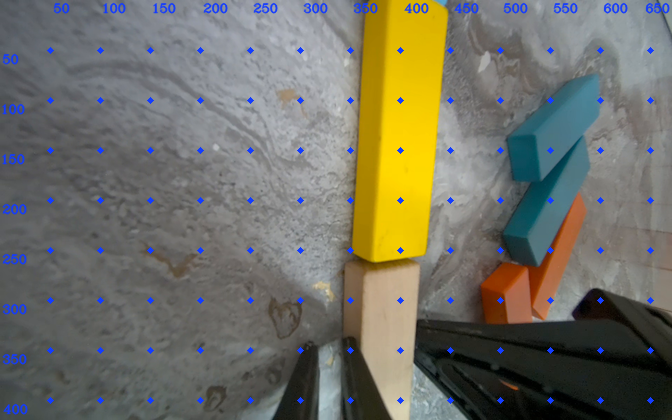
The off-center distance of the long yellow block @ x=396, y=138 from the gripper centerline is 0.9 inches right.
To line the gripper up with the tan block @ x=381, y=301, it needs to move 0.8 inches right.
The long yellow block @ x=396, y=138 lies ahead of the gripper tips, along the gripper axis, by 0.9 inches.
